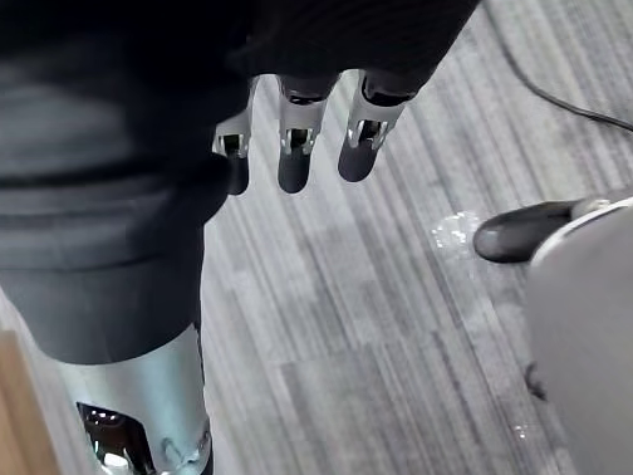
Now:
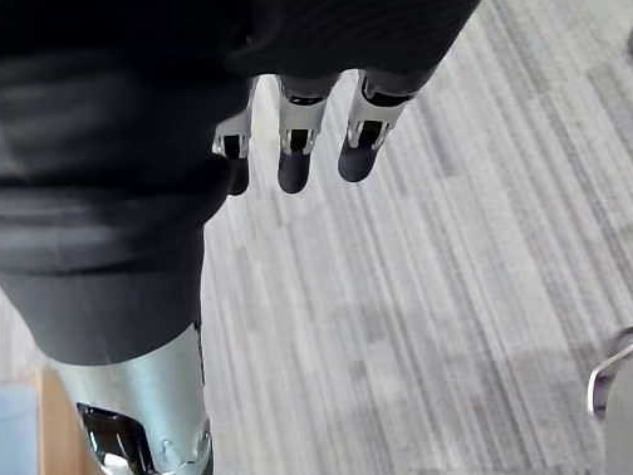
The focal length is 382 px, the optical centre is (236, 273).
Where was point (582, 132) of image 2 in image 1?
hidden
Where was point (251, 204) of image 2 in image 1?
hidden
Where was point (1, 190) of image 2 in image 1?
on the gripper
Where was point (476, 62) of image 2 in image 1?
out of view
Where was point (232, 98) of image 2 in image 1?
on the gripper
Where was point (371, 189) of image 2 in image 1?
hidden
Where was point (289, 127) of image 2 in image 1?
on the gripper
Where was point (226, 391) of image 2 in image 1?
hidden
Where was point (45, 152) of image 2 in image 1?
on the gripper
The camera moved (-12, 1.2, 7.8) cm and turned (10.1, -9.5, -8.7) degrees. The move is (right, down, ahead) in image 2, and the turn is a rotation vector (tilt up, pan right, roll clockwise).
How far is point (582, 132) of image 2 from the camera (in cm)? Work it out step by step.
Match in image 1: hidden, so can't triangulate
Depth: about 49.6 cm
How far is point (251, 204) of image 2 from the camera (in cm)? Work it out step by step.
Match in image 1: hidden, so can't triangulate
Depth: about 85.8 cm
